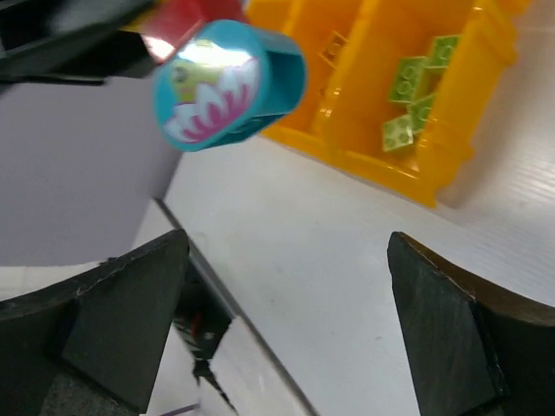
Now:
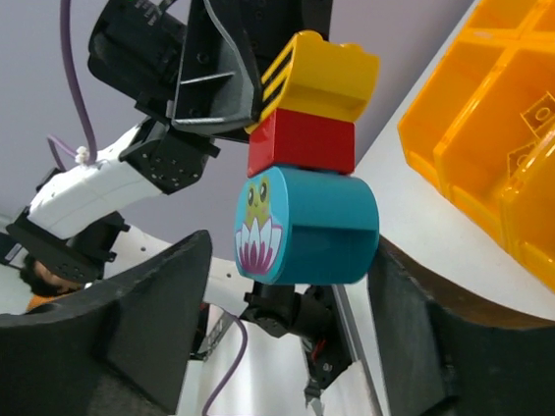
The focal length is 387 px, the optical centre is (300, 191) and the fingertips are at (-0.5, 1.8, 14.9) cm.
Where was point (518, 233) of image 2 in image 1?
[339, 145]
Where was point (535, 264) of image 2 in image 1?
[358, 165]
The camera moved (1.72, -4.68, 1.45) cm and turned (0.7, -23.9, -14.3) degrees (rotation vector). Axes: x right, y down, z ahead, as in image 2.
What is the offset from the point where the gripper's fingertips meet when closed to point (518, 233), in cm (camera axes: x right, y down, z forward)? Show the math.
Match in image 1: (339, 145)
Lens distortion: small
Corrected for the turn = (339, 145) rotated by (-0.7, 23.9, 14.3) degrees = (530, 178)
Disparity in y = 178 - 233 = -55 px
Pixels from centre = 178 - 191 = -13 px
Depth = (focal length × move down - pixels from centre × move ahead) / disparity = (387 × (-4.68) - (-13) × 1.45) / (-55) = (-1811.16 - (-18.85)) / (-55) = -1792.31 / (-55) = 32.6 cm
Right of the camera ≈ 18.6 cm
Down from the camera ≈ 3.6 cm
From the fingertips = (right, down, depth) - fingertips = (18.6, 3.6, 32.6) - (-0.5, 1.8, 14.9) = (19.1, 1.8, 17.7) cm
Between the fingers? no
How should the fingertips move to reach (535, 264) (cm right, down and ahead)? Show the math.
Match in image 1: (358, 165)
Lens distortion: small
Corrected for the turn = (358, 165) rotated by (-0.7, 23.9, 14.3) degrees = (549, 206)
Disparity in y = 206 - 264 = -58 px
Pixels from centre = 206 - 191 = 15 px
Depth = (focal length × move down - pixels from centre × move ahead) / disparity = (387 × (-4.68) - 15 × 1.45) / (-58) = (-1811.16 - 21.75) / (-58) = -1832.91 / (-58) = 31.6 cm
Right of the camera ≈ 19.5 cm
Down from the camera ≈ 6.1 cm
From the fingertips = (right, down, depth) - fingertips = (19.5, 6.1, 31.6) - (-0.5, 1.8, 14.9) = (20.0, 4.3, 16.7) cm
Between the fingers? no
